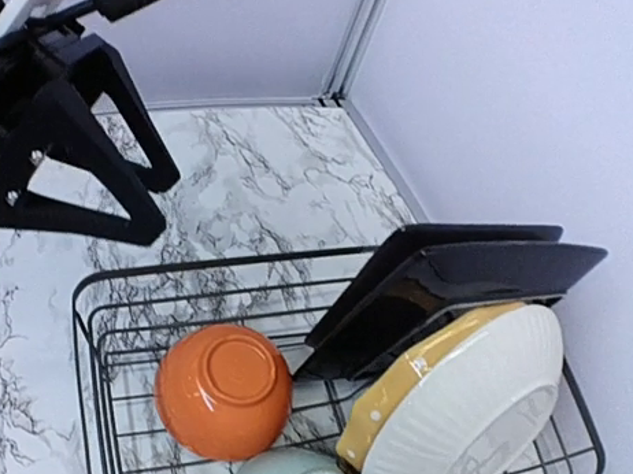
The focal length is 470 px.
When the white bowl at (473, 415) is dragged toward the photo's centre, which side of it trails, left or right?
Answer: Right.
If the left half of the photo were blacked out, could you still see the part of the white bowl at (473, 415)?
Answer: Yes.
Splitting the photo down the middle, which half would be safe to throw away if the yellow scalloped plate at (418, 360) is needed, right or left?
Answer: Left.
